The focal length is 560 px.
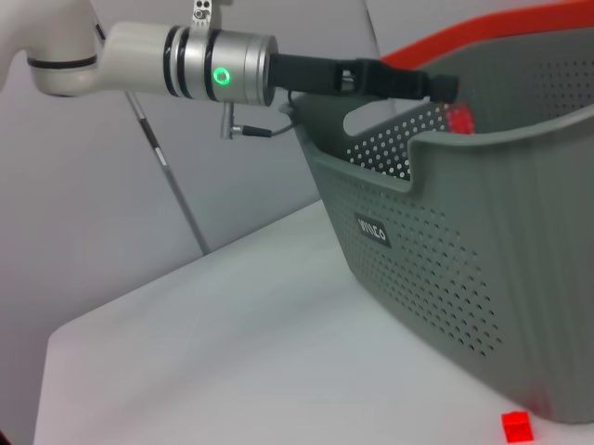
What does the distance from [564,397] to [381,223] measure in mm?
167

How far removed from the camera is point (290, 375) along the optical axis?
503 mm

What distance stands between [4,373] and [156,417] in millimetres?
415

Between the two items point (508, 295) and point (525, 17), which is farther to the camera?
point (525, 17)

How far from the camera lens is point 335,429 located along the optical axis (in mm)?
422

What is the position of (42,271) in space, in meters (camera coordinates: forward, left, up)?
(0.787, 0.361, -0.064)

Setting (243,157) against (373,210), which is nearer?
(373,210)

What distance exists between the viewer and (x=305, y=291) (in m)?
0.63

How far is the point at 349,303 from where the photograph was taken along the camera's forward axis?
577mm

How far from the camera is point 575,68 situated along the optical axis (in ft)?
1.72

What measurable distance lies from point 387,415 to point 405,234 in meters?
0.14

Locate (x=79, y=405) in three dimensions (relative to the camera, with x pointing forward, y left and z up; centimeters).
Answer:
(58.7, 23.1, -18.7)

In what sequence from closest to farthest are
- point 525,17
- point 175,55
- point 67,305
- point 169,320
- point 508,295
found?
point 508,295 < point 175,55 < point 525,17 < point 169,320 < point 67,305

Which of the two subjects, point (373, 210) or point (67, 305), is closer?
point (373, 210)

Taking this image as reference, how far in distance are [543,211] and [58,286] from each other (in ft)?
2.31

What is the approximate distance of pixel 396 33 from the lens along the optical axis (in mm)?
855

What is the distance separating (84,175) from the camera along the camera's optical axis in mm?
766

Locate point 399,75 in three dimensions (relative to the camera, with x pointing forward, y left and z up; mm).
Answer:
(437, -75, 116)

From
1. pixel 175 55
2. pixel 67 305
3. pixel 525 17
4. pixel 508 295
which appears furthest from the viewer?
pixel 67 305

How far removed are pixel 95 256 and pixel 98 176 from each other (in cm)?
11.6

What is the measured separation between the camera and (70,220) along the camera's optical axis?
0.78m

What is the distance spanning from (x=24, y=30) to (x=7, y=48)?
1.9 centimetres

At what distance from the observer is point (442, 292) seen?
38.7cm
